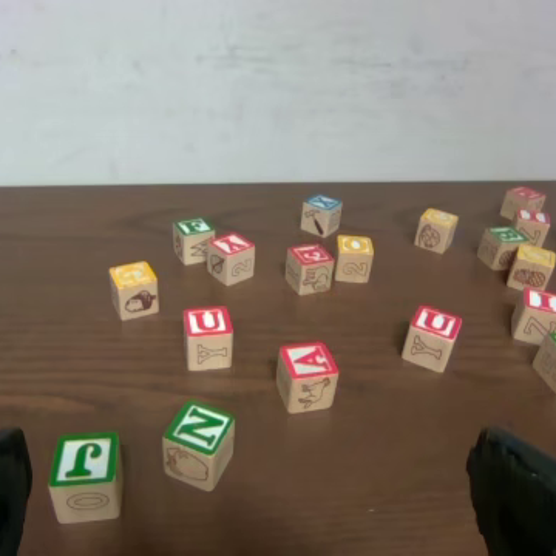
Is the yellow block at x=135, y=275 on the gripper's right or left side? Left
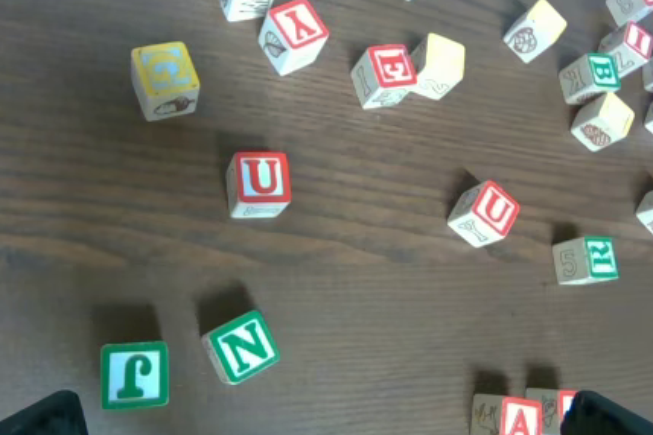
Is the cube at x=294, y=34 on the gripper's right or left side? Left
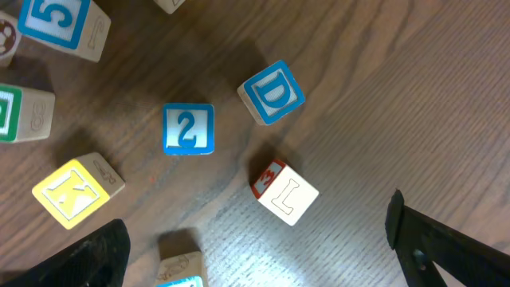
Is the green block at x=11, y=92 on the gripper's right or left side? Left
